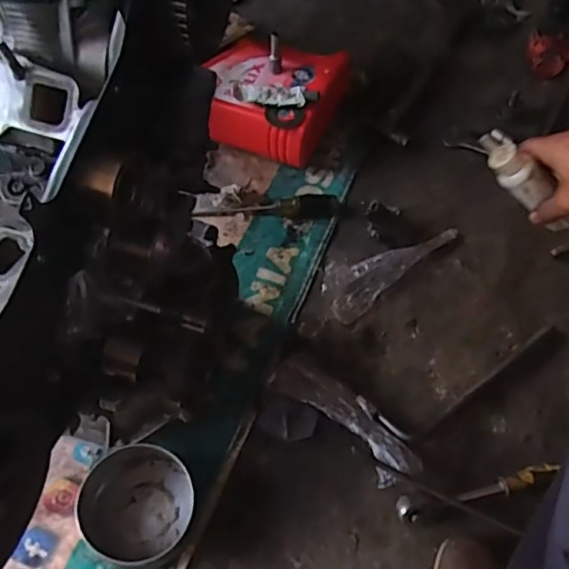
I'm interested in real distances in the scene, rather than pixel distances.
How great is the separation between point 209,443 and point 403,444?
0.271 meters

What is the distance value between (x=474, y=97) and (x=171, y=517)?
0.926m

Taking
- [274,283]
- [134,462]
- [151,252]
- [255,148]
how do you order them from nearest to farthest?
1. [151,252]
2. [134,462]
3. [274,283]
4. [255,148]

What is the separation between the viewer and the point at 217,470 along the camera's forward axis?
76.8 cm

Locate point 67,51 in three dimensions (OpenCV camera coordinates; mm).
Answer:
(-164, -175, 433)

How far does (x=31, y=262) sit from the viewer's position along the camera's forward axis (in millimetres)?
358

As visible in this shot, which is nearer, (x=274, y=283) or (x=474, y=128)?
(x=274, y=283)

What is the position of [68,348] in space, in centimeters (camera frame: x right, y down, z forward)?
(-19.1, 5.7, 49.8)

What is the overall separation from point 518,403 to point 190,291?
50.4 centimetres

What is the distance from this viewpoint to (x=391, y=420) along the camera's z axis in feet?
2.701

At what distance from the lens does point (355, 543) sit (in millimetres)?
728

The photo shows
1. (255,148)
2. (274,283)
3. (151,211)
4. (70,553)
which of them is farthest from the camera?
(255,148)

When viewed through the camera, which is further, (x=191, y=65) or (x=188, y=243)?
(x=188, y=243)

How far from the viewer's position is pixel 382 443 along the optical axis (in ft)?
2.554

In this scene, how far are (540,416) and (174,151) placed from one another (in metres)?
0.640

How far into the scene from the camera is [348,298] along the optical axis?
903 millimetres

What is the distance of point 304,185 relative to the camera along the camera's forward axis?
1.020 meters

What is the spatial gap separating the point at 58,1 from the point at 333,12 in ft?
3.011

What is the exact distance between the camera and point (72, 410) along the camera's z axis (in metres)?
0.495

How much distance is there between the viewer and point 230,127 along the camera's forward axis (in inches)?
39.85

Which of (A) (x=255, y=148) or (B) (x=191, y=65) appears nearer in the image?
(B) (x=191, y=65)

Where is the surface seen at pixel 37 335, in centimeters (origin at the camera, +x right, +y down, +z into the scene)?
(-17.7, 3.7, 40.5)

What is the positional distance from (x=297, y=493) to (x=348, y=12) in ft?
3.139
